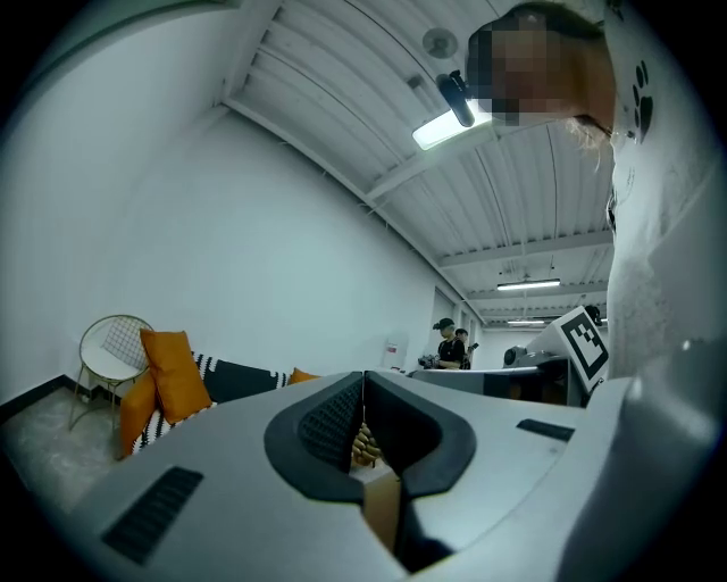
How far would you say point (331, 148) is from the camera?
5.775ft

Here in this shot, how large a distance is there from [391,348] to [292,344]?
1.318 m

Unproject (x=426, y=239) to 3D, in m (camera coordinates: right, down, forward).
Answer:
(1.189, -0.969, 2.999)

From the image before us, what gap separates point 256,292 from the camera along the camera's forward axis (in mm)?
1450

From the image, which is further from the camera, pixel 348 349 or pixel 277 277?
pixel 348 349

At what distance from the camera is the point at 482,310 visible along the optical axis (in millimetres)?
5049

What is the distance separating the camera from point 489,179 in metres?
1.572

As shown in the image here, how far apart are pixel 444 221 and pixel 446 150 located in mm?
1273

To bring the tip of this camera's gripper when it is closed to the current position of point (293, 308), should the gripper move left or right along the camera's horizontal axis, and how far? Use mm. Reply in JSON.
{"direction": "left", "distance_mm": 702}

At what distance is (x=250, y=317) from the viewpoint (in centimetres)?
139.5

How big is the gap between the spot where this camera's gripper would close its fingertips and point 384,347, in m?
2.511

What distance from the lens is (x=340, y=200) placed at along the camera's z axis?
2.146m

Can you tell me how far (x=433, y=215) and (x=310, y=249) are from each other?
190.8cm

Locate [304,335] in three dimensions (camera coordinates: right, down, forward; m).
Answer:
(-0.597, 0.464, 1.724)

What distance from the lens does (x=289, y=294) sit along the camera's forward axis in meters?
1.655

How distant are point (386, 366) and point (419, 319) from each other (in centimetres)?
121.0

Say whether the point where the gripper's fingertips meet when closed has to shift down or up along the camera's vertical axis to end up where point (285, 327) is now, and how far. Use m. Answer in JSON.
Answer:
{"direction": "down", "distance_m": 0.306}

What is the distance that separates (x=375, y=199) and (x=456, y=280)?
9.653ft

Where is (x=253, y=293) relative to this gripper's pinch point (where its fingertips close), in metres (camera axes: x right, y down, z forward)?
(-1.003, -0.033, 1.326)

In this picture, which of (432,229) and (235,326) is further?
(432,229)

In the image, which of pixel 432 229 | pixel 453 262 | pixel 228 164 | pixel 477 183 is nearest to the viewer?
pixel 228 164

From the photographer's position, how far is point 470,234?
100.35 inches

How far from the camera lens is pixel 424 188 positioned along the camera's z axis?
201.6 centimetres

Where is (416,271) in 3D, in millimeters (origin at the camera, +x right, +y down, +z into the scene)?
(1023, -389, 3157)

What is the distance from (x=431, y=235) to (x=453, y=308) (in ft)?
8.872

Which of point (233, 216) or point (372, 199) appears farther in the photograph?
point (372, 199)

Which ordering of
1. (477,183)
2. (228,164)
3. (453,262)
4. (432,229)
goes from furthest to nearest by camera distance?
(453,262) > (432,229) > (477,183) > (228,164)
